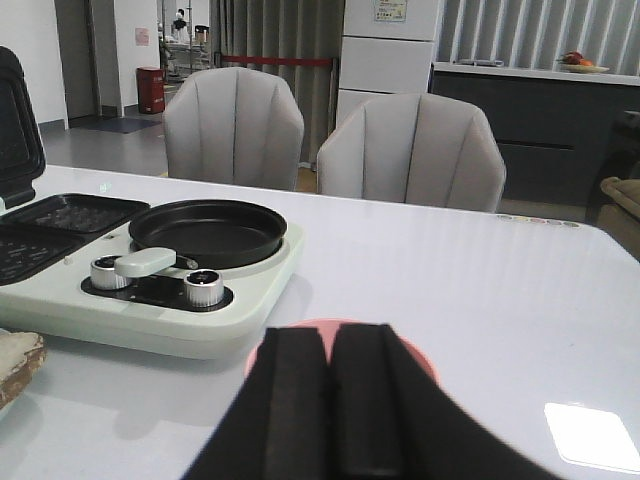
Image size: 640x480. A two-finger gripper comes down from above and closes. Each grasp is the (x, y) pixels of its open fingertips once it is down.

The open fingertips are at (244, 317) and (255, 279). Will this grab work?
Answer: No

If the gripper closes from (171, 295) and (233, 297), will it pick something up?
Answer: Yes

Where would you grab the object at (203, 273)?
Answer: [[170, 294], [235, 291]]

